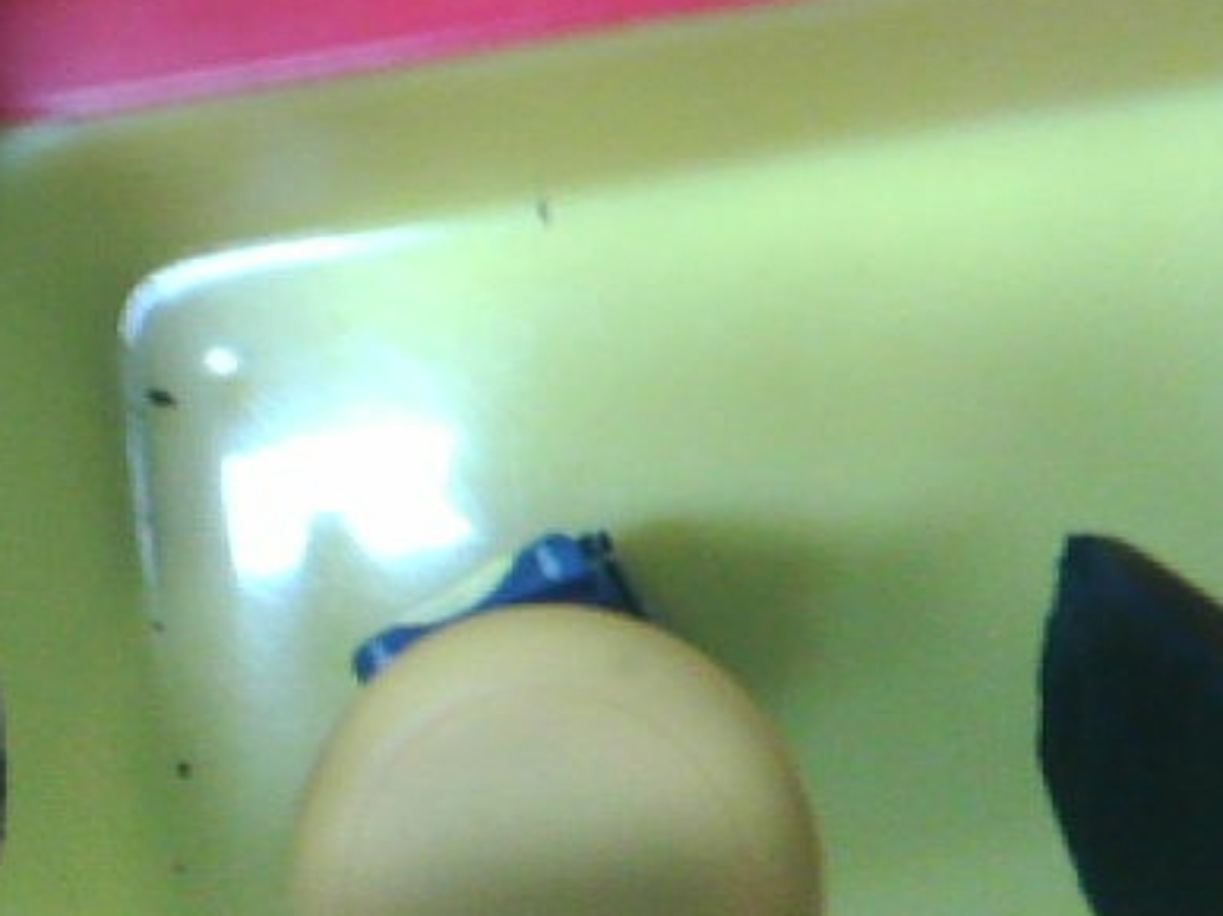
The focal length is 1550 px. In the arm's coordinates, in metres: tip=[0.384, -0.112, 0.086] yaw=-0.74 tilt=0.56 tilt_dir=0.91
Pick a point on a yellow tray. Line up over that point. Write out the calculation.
Yellow tray: pixel (848, 298)
Where the gripper would land: (552, 674)
Gap right in the picture ~ 0.034 m
Gap up in the picture ~ 0.039 m
Picture right, in the arm's axes = (cos(yaw), sin(yaw)) = (cos(-0.74), sin(-0.74)) = (0.738, -0.674)
Picture up, in the arm's axes = (-sin(yaw), cos(yaw)) = (0.674, 0.738)
Move = gap right * picture right + gap up * picture up = 0.034 * (0.738, -0.674) + 0.039 * (0.674, 0.738) = (0.051, 0.006) m
Target = tip + move = (0.384, -0.112) + (0.051, 0.006) = (0.435, -0.106) m
Length of the move = sqrt(0.051**2 + 0.006**2) = 0.051 m
Lined up to begin with (within 0.02 m)? 0.051 >= 0.02, so no
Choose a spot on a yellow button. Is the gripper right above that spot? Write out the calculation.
Yellow button: pixel (560, 838)
Where the gripper would land: (552, 674)
Gap right in the picture ~ 0.001 m
Gap up in the picture ~ -0.010 m
Picture right, in the arm's axes = (cos(yaw), sin(yaw)) = (cos(-0.74), sin(-0.74)) = (0.738, -0.674)
Picture up, in the arm's axes = (-sin(yaw), cos(yaw)) = (0.674, 0.738)
Move = gap right * picture right + gap up * picture up = 0.001 * (0.738, -0.674) + (-0.010) * (0.674, 0.738) = (-0.006, -0.008) m
Target = tip + move = (0.384, -0.112) + (-0.006, -0.008) = (0.378, -0.120) m
Length of the move = sqrt((-0.006)**2 + (-0.008)**2) = 0.010 m
Lined up (within 0.02 m)? 0.010 < 0.02, so yes
